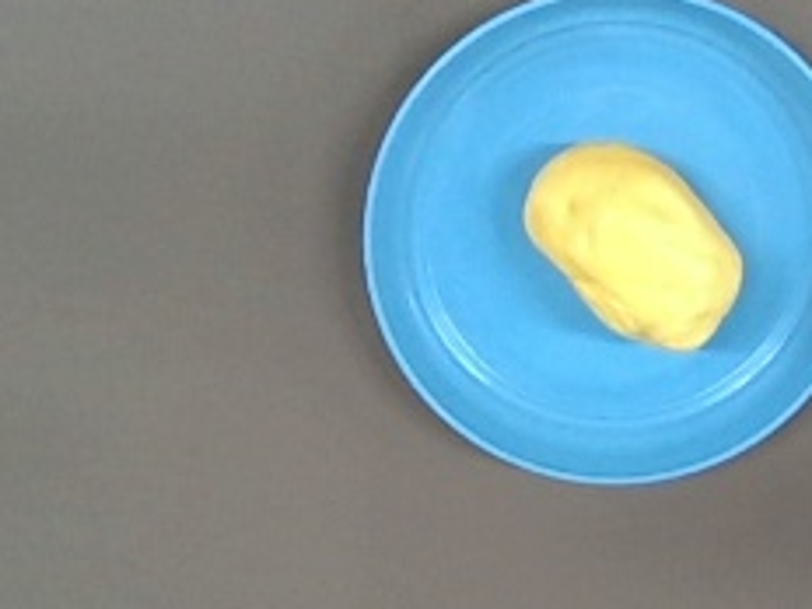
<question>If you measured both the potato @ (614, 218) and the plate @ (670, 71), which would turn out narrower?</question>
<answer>the potato</answer>
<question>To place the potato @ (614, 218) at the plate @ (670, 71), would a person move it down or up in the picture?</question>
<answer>up</answer>
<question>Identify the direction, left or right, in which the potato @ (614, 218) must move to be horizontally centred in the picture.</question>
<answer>left</answer>
